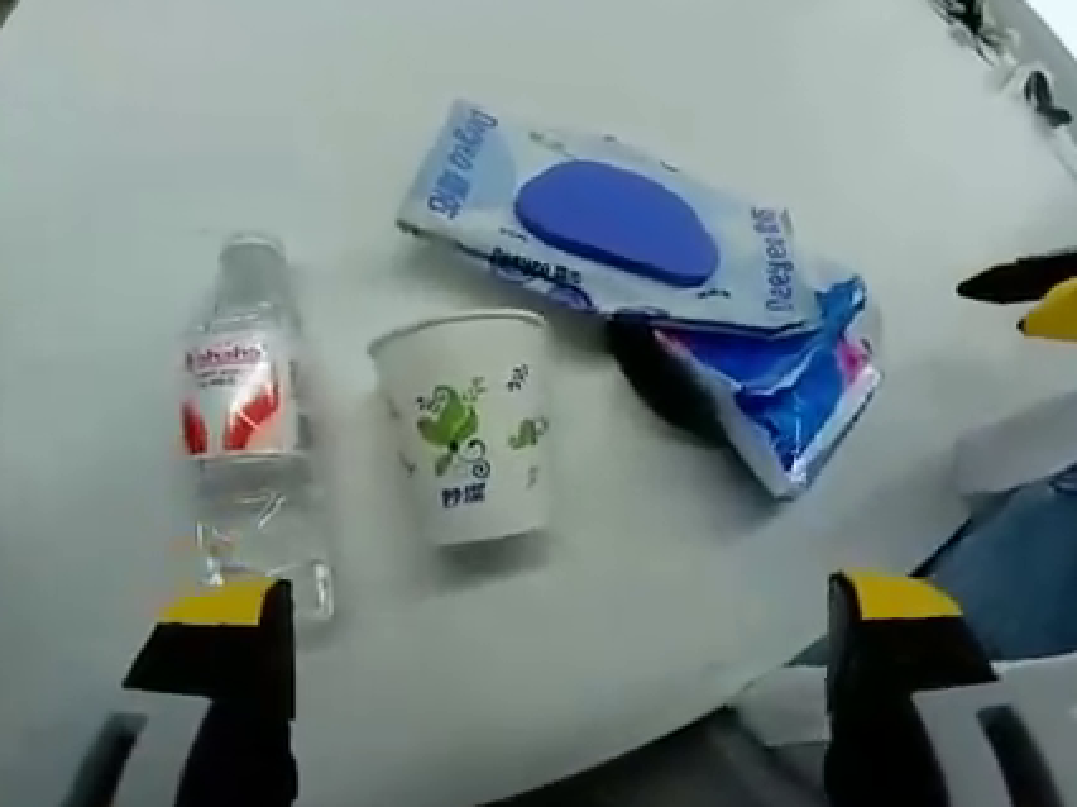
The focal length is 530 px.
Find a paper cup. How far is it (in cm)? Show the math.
Position in the image: (461, 378)
Edge pixels: (452, 315), (497, 538)
Size in the image = sqrt((497 - 452)^2 + (538 - 315)^2) = 227 px
Physical size ≈ 8.0 cm
Depth = focal length * physical size / size in the image = 530 * 8.0 / 227 = 18.7 cm
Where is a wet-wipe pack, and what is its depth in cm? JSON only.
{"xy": [585, 221], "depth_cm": 26.4}
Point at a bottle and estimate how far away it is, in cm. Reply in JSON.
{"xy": [249, 428], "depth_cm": 16.3}
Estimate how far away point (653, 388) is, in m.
0.265
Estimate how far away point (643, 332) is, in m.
0.270
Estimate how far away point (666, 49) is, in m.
0.398
